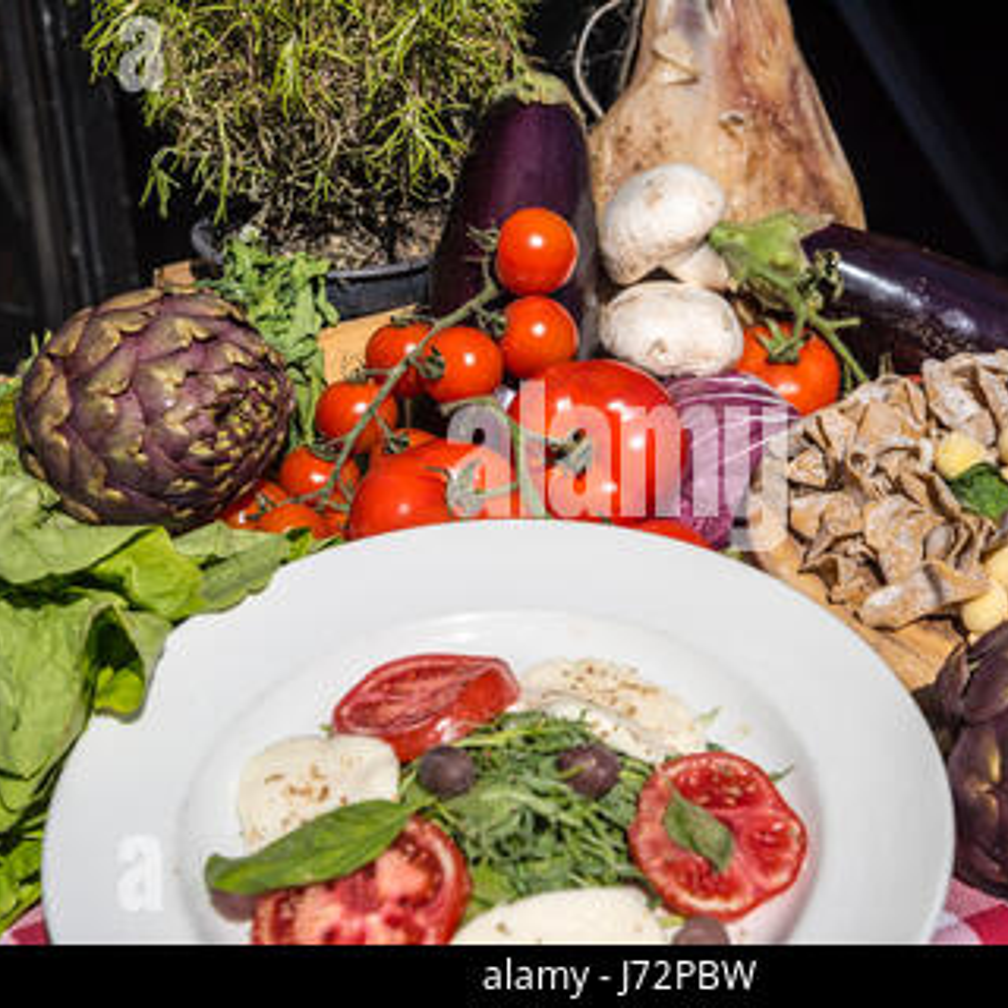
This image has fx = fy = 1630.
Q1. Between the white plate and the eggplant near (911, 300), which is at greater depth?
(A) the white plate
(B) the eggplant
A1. (B)

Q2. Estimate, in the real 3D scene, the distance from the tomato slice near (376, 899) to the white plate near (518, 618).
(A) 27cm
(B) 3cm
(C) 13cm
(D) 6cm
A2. (C)

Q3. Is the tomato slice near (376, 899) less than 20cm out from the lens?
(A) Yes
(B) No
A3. (B)

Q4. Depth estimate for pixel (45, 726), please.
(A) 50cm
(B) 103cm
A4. (A)

